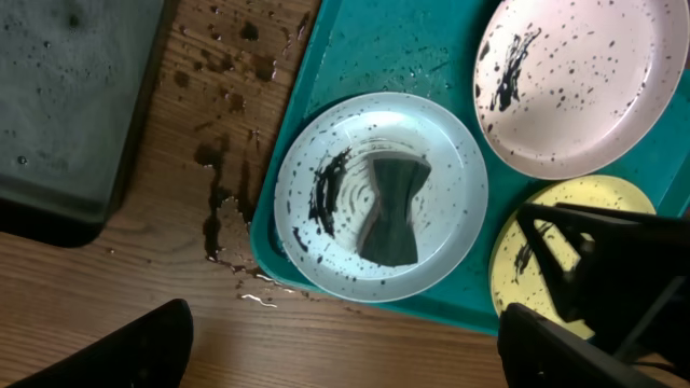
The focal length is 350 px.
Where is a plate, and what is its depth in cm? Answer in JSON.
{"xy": [382, 122], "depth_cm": 29.6}
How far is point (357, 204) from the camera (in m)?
0.31
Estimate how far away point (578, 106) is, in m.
0.31
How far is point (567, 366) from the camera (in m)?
0.07
